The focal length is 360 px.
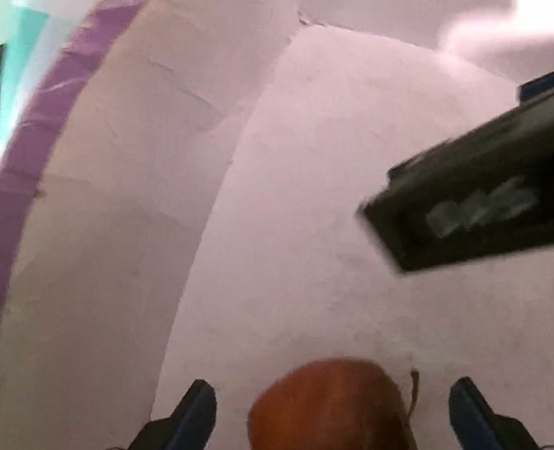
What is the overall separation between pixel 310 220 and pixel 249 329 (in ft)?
0.185

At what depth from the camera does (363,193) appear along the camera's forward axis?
0.168m

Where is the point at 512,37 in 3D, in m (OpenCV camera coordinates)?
(0.128, -0.119, 0.159)

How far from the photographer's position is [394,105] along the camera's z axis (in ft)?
0.599

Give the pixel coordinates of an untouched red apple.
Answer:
[335, 443]

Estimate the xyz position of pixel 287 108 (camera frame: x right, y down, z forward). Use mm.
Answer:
(4, -62, 187)

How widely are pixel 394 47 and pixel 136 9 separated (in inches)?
6.45

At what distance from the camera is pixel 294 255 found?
0.162 metres

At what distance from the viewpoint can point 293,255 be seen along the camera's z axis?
6.37 inches

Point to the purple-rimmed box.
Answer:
(59, 80)

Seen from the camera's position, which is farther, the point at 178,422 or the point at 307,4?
the point at 307,4

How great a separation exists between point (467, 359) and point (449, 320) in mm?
20

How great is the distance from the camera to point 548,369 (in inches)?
5.11

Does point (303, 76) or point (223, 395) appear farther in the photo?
point (303, 76)

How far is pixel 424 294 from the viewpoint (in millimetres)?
150

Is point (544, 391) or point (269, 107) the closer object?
point (544, 391)

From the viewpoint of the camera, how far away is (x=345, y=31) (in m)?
0.203

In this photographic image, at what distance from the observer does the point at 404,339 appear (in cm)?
14.4

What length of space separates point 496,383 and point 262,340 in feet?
0.363
